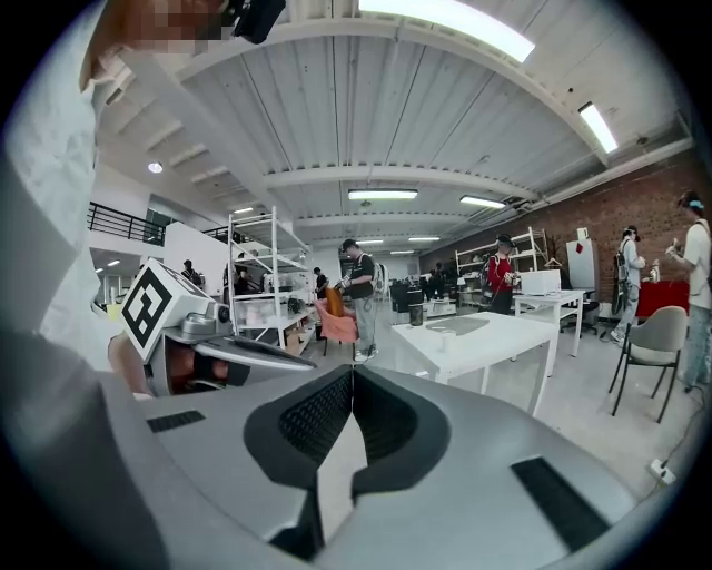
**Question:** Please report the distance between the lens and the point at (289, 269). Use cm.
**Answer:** 293.9 centimeters

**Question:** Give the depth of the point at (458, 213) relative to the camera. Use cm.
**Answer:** 434.9 centimeters

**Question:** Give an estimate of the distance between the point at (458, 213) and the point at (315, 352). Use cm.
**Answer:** 523.1 centimeters

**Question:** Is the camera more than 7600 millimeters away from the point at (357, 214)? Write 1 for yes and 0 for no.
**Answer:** 0

